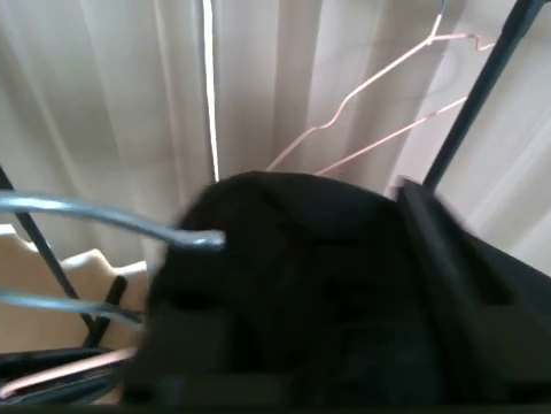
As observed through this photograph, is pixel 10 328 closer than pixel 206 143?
No

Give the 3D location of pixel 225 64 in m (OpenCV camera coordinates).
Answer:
(-0.089, -0.257, 0.676)

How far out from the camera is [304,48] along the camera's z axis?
0.62 meters

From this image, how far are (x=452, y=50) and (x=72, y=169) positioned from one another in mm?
874

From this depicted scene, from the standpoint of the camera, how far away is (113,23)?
62.9 cm

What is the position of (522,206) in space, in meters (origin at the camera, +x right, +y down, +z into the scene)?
(0.639, -0.002, 0.904)

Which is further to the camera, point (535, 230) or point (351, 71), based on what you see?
point (535, 230)

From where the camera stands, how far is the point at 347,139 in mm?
784

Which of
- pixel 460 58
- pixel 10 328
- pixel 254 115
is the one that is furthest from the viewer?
pixel 10 328

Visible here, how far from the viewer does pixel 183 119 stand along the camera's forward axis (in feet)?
2.61

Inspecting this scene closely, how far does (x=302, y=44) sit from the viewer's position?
0.62m

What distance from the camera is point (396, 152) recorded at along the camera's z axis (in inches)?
31.43

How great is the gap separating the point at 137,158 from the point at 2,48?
1.038ft

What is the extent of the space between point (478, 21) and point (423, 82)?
0.13 metres

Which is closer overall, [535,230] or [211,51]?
[211,51]

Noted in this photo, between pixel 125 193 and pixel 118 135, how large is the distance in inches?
8.11

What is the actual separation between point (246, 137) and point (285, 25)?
27.7 cm

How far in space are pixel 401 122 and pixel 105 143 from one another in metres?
0.66

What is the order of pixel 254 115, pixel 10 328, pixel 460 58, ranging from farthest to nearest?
1. pixel 10 328
2. pixel 254 115
3. pixel 460 58

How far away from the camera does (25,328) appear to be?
3.860 feet

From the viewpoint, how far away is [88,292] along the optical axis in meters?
1.26

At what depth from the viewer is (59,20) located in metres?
0.63

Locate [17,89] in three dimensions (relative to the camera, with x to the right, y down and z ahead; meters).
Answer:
(-0.504, -0.231, 0.752)
